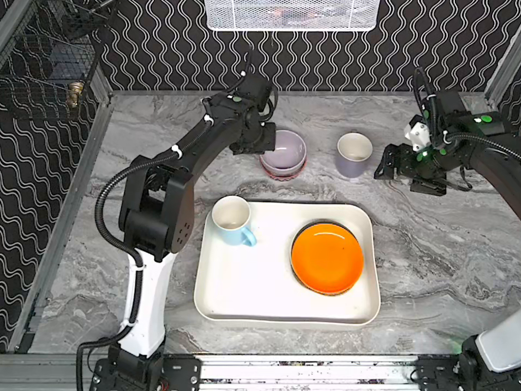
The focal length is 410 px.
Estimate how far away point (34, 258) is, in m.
0.93
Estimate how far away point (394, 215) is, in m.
0.98
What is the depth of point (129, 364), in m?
0.65
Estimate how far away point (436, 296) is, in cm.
86.0
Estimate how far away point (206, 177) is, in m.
1.04
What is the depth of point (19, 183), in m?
0.87
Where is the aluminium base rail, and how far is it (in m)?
(233, 382), 0.768 m
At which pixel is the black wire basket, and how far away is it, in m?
(51, 56), 0.926 m
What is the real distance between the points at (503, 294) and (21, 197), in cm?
104.3
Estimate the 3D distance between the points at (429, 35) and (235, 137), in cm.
68.4
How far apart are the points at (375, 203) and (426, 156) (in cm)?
31.1
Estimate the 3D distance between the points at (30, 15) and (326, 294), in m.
0.84
